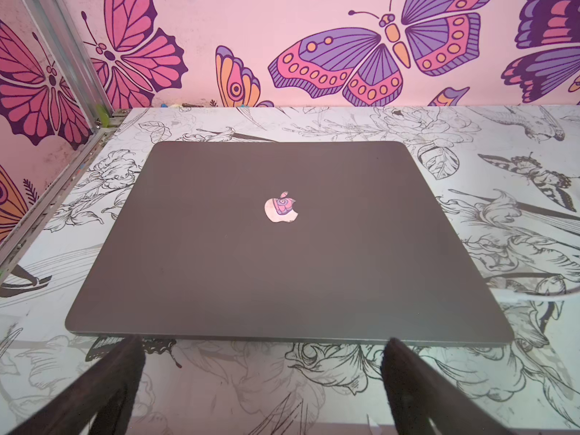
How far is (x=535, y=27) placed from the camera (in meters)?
0.376

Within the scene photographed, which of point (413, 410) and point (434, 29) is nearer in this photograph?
point (413, 410)

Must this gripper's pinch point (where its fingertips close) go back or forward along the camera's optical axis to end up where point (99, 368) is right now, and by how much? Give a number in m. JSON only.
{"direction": "back", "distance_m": 0.026}

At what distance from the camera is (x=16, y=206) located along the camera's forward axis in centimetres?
26.7

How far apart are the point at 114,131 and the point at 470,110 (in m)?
0.557

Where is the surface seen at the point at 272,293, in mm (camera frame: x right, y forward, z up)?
(-14, 183, -53)

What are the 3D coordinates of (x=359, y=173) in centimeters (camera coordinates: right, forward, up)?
(7.4, 27.7, 4.6)

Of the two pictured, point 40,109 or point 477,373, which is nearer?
point 477,373

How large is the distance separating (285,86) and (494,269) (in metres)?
0.349

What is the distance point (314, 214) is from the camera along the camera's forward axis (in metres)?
0.235

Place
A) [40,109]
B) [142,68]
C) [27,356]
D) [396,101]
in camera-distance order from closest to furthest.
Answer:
[27,356] < [40,109] < [142,68] < [396,101]

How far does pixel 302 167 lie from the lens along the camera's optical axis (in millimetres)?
278

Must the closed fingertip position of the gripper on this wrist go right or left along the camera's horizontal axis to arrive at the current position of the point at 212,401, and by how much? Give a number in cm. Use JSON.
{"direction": "left", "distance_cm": 3.8}

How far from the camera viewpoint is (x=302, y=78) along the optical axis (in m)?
0.393

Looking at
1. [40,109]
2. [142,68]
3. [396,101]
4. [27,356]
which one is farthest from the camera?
[396,101]

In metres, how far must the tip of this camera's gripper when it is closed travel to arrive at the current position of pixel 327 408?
0.089

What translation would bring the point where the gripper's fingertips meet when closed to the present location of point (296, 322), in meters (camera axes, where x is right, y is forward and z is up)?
(0.014, 0.077, -0.019)

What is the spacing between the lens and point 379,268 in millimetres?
203

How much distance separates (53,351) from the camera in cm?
15.5

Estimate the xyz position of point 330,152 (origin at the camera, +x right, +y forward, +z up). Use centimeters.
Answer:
(4.7, 29.8, 7.3)

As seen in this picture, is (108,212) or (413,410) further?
(108,212)

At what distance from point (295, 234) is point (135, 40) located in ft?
1.209

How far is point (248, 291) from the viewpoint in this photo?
183 millimetres

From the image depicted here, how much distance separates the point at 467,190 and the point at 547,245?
0.076 meters

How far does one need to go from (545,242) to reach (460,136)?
163mm

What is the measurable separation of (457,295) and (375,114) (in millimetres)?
277

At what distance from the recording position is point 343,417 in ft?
0.496
